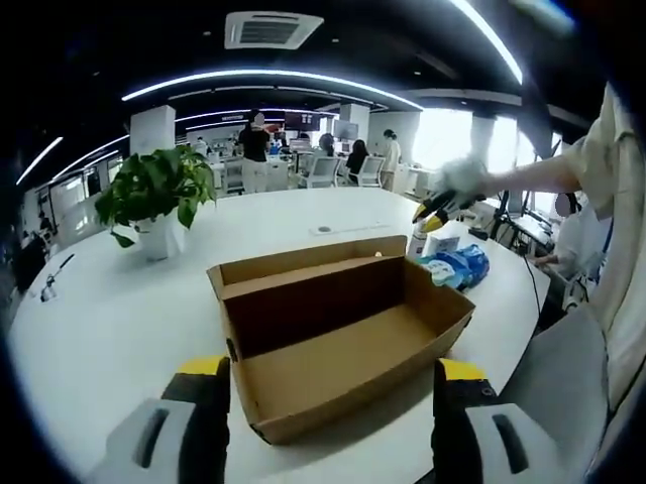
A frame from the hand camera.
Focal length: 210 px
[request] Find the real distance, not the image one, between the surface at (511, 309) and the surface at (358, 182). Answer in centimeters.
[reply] 297.2 centimeters
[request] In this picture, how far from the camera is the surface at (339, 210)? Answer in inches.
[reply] 32.7 inches
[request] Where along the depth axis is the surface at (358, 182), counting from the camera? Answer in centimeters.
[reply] 302.2 centimeters
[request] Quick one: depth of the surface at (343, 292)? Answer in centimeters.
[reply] 31.2 centimeters
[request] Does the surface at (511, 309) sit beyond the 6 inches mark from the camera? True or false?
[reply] True
